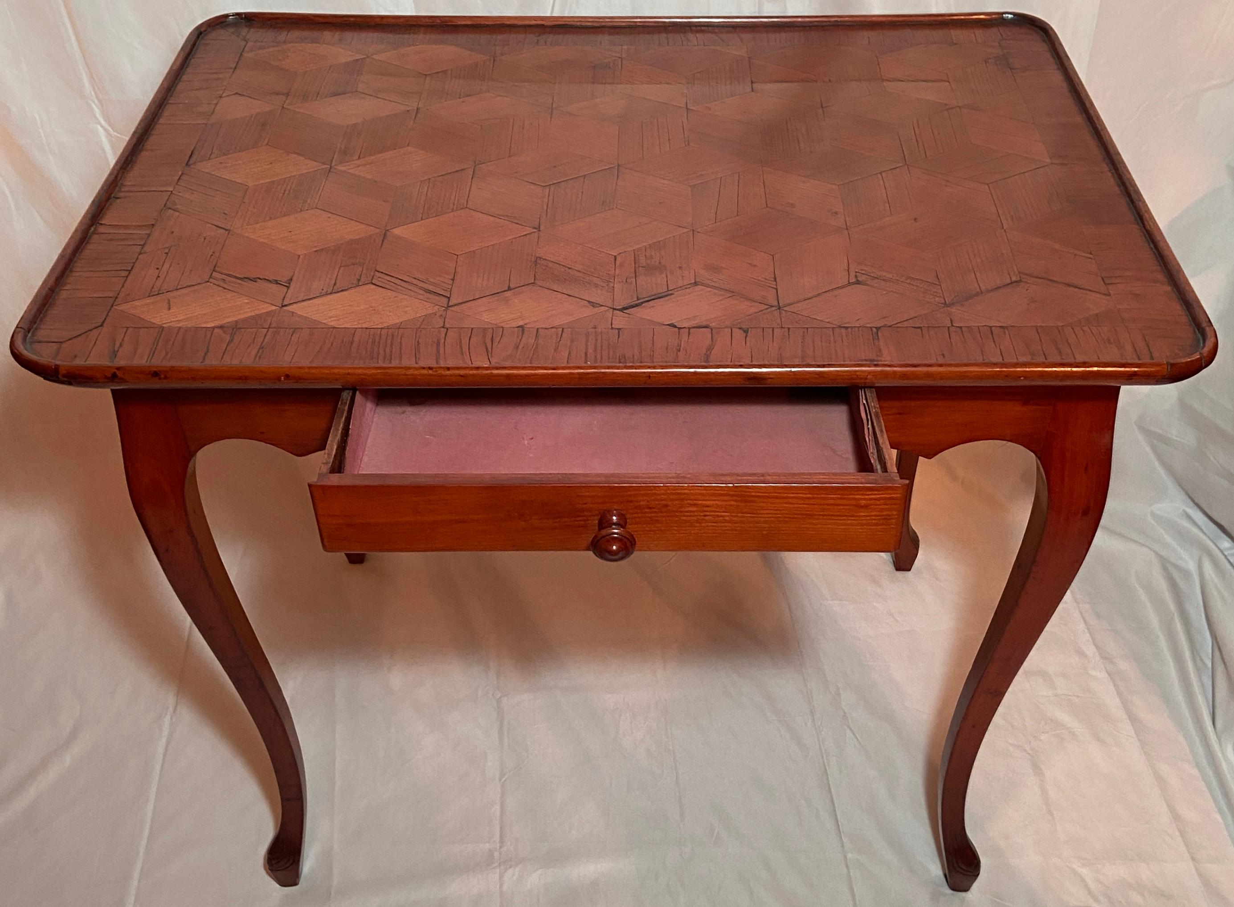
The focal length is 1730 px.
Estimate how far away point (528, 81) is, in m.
1.632
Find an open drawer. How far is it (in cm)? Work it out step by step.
Position in the image: (607, 471)
Edge pixels: (321, 471), (893, 471)
Apparent size = 893 - 321 = 572 px
Real size ≈ 42.6 cm
Depth = focal length · real size / apparent size = 1730 · 42.6 / 572 = 128.8 cm
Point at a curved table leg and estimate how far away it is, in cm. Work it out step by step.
Position in the image: (1039, 554)
Edge pixels: (962, 888), (1039, 391)
Apparent size = √((1039 - 962)² + (888 - 391)²) = 503 px
Real size ≈ 39.7 cm
Depth = focal length · real size / apparent size = 1730 · 39.7 / 503 = 136.5 cm
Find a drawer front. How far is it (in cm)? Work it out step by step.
Position in the image: (587, 500)
Edge pixels: (316, 510), (898, 515)
Apparent size = √((898 - 316)² + (515 - 510)²) = 582 px
Real size ≈ 42.5 cm
Depth = focal length · real size / apparent size = 1730 · 42.5 / 582 = 126.3 cm
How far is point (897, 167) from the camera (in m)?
1.494
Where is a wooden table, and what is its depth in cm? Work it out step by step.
Position in the image: (617, 299)
Edge pixels: (38, 299), (1196, 299)
Apparent size = 1196 - 38 = 1158 px
Real size ≈ 92.8 cm
Depth = focal length · real size / apparent size = 1730 · 92.8 / 1158 = 138.6 cm
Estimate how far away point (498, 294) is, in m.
1.348
